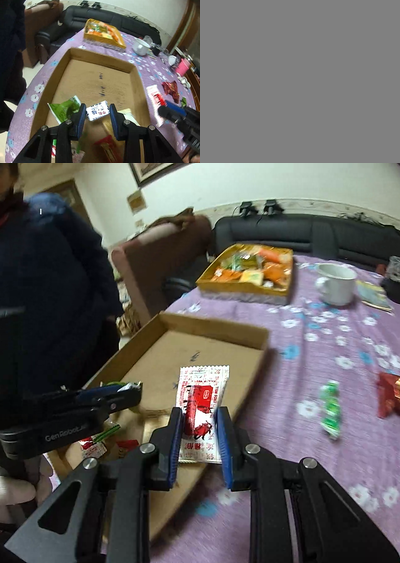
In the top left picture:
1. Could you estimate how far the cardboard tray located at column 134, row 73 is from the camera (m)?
0.238 meters
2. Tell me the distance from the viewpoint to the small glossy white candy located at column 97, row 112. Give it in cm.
11.3 centimeters
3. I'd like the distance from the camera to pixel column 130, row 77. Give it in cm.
25.2 centimeters
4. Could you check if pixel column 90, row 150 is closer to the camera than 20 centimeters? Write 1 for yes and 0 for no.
1
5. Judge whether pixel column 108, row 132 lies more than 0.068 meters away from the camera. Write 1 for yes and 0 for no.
1
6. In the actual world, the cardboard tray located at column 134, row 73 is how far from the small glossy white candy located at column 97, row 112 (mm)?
178 millimeters
